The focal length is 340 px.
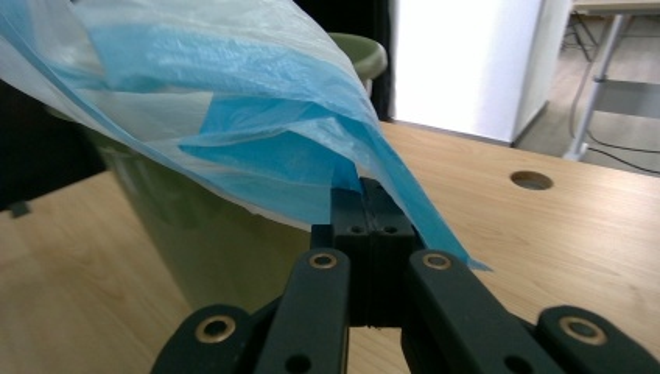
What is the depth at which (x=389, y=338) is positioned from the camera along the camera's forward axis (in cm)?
26.1

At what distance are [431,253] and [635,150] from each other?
2202mm

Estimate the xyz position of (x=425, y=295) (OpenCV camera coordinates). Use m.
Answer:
(0.018, 0.020, 0.062)

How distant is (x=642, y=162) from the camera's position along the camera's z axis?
1.575m

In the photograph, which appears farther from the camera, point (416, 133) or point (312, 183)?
point (416, 133)

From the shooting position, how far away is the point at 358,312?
3.13 inches

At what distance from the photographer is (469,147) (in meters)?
0.528

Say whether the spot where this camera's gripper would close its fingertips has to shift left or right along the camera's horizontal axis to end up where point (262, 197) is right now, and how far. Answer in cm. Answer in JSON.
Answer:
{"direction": "left", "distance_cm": 3.3}

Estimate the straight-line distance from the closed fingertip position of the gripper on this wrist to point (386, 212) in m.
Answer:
0.024

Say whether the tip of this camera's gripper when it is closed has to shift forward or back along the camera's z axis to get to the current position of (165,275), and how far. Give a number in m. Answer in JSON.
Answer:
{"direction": "forward", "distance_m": 0.226}

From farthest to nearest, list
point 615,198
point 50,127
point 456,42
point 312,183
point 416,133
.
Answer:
point 456,42, point 50,127, point 416,133, point 615,198, point 312,183

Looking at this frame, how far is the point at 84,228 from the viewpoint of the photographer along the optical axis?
418mm

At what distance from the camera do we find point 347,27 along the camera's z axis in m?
1.485

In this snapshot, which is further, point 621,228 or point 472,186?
point 472,186

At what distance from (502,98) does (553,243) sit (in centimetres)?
151.9

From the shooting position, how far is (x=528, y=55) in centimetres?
148.8

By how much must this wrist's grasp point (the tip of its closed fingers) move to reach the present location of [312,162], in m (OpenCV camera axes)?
(-0.015, -0.015, 0.005)

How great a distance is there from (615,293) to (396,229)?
0.307 metres

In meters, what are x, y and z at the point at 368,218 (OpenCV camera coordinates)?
(0.010, 0.008, 0.087)

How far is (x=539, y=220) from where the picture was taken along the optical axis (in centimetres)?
36.6

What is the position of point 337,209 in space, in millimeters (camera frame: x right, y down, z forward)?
(2, 6, 91)

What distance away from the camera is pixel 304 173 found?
120mm

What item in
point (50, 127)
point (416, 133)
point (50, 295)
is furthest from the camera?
point (50, 127)

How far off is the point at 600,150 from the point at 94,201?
2108 millimetres

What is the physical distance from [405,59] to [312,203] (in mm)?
1867

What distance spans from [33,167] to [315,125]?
130.1 centimetres

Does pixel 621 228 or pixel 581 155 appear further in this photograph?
pixel 581 155
